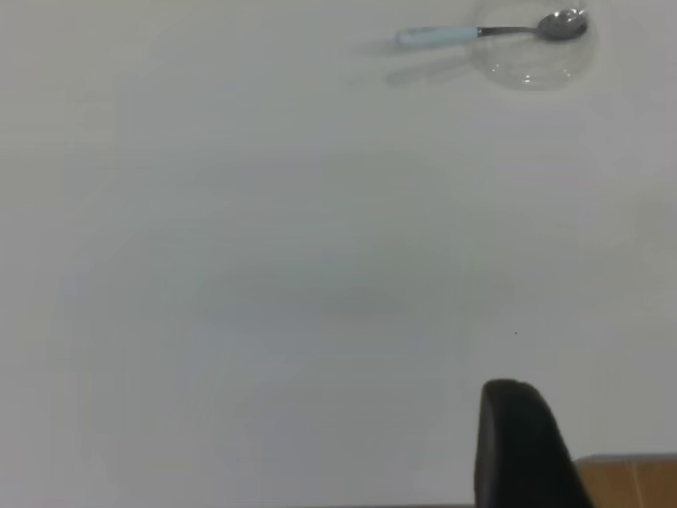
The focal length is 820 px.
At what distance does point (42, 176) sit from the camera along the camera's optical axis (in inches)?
21.09

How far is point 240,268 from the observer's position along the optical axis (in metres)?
0.51

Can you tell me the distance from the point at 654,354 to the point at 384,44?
0.894ft

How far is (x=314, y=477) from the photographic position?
45.1 centimetres

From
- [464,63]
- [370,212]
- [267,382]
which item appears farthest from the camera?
[464,63]

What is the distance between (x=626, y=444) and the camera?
45.5 cm

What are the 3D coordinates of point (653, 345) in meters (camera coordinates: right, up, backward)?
(0.182, -0.053, -0.479)

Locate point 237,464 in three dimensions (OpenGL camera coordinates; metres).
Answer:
(-0.055, -0.116, -0.454)

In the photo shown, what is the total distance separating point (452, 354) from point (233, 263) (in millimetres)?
144

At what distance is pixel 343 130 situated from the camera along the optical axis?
547 millimetres

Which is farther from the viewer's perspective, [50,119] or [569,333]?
[50,119]

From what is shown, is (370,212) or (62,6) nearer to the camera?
(370,212)

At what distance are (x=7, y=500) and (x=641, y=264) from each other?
0.39 m

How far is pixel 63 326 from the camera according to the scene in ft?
1.61

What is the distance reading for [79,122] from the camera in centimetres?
55.3

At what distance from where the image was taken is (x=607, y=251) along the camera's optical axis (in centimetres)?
50.5

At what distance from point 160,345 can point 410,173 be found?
192 millimetres
